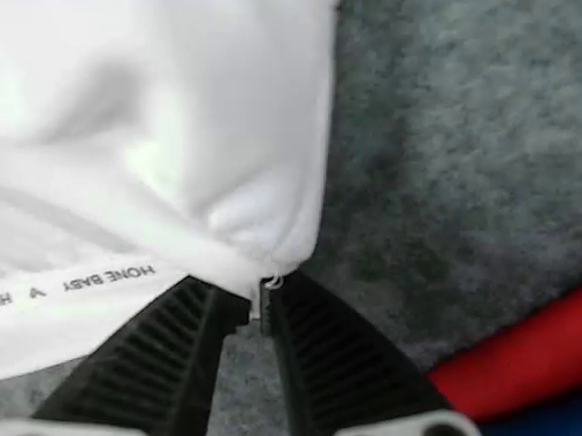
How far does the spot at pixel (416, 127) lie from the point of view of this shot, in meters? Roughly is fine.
0.10 meters

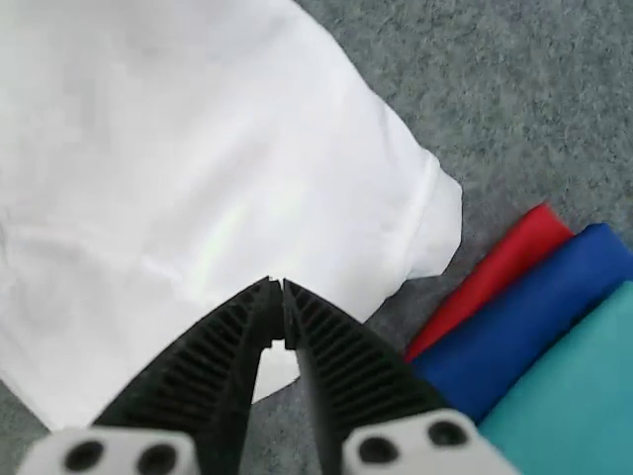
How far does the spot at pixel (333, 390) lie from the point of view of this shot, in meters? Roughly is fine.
0.09 meters

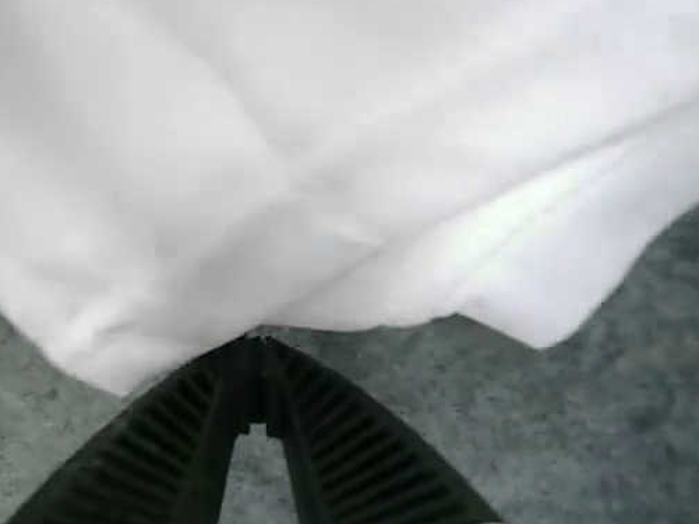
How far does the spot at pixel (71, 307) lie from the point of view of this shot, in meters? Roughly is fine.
0.12 meters

